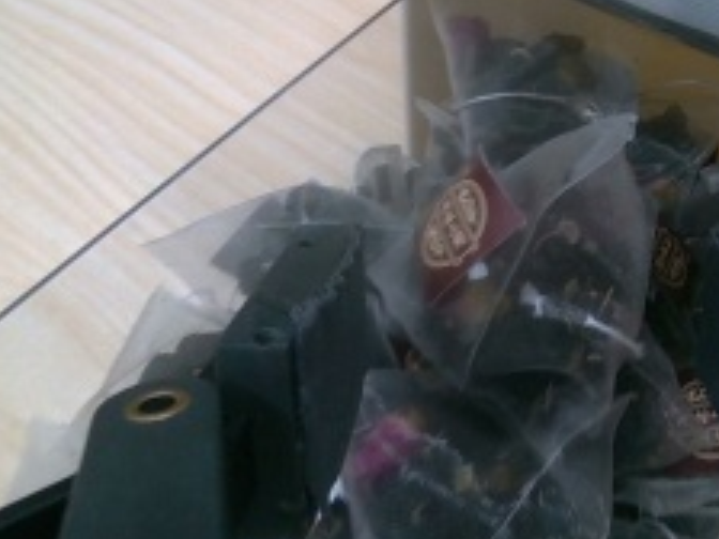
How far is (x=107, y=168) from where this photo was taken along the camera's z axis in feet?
0.83

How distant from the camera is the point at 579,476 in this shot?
0.356 feet

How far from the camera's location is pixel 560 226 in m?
0.10

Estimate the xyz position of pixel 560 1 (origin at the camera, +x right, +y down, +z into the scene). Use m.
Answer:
(0.042, -0.056, 0.139)

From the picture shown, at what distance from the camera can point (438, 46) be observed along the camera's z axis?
160 mm

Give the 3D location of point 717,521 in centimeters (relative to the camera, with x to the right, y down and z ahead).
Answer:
(6.3, 4.5, 11.7)

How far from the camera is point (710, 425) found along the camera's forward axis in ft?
0.39

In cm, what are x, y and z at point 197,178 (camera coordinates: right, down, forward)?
(-5.3, -3.1, 24.5)

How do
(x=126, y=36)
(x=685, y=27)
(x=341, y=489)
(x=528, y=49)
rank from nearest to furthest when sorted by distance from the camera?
(x=685, y=27) → (x=341, y=489) → (x=528, y=49) → (x=126, y=36)

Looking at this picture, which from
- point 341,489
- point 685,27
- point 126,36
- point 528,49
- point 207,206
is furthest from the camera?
point 126,36

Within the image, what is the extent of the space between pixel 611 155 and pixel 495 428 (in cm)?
4.9

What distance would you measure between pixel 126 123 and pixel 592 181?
209mm

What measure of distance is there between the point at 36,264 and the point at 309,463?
0.581ft

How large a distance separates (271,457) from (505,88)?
0.10 metres

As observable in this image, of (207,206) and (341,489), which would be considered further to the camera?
(207,206)

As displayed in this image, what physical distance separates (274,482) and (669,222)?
0.11m

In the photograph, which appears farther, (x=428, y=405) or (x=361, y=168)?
(x=361, y=168)

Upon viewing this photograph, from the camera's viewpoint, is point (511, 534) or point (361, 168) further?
point (361, 168)

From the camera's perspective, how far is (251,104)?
269 mm

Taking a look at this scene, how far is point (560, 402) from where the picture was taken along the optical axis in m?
0.11

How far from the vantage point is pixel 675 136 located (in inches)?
5.82

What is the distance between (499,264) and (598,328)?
0.02 m

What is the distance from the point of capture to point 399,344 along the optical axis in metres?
0.12
